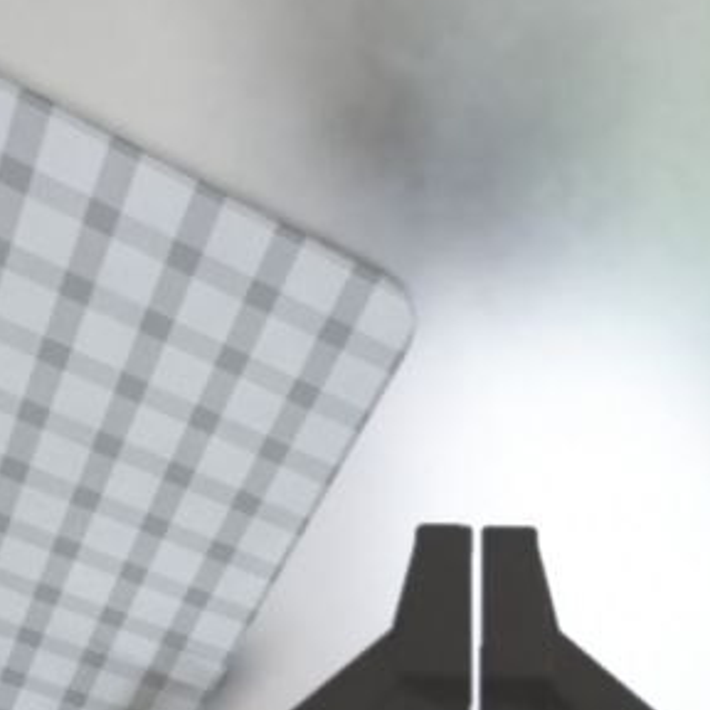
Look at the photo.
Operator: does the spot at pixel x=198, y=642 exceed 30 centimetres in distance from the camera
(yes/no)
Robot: no
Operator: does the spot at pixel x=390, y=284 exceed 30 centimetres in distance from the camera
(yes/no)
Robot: no
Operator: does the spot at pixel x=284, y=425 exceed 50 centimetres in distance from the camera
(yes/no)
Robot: no
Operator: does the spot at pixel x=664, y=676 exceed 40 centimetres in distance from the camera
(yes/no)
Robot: no
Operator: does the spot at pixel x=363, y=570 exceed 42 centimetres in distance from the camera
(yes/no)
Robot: no
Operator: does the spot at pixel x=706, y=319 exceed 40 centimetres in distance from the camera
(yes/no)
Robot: no
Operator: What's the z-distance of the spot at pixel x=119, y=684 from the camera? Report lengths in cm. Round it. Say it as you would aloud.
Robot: twenty-four centimetres
